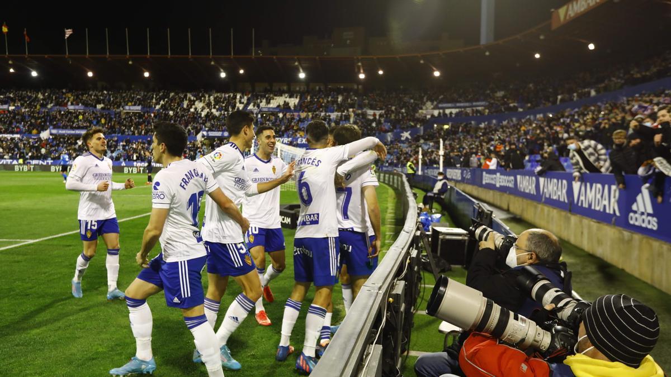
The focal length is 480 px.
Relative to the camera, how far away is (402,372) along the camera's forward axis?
13.5ft

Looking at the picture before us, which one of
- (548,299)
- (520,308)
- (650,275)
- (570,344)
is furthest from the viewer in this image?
(650,275)

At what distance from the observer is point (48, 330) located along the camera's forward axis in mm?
4988

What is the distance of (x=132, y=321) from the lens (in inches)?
149

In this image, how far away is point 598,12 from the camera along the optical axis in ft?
97.0

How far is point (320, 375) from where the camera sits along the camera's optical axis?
1.60 metres

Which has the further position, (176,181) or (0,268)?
(0,268)

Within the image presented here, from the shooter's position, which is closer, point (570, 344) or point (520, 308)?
point (570, 344)

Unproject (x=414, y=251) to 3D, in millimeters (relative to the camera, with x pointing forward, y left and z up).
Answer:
(5277, -878, -695)

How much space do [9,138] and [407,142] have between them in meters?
44.6

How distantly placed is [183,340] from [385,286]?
280 centimetres

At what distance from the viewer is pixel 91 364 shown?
4.12 meters

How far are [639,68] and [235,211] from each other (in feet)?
119

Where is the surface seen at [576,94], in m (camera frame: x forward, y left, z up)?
(34.19, -17.30, 6.75)

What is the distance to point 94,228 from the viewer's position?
613 cm

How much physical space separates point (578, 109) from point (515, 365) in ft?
104

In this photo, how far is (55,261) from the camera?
8336 millimetres

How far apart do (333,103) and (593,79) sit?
1122 inches

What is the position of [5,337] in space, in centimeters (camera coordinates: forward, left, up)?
(474, 328, -149)

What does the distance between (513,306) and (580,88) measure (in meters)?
38.5

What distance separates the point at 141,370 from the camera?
3.87 meters

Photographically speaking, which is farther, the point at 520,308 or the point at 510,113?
the point at 510,113

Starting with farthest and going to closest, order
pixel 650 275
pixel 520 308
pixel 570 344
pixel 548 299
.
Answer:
pixel 650 275 → pixel 520 308 → pixel 548 299 → pixel 570 344
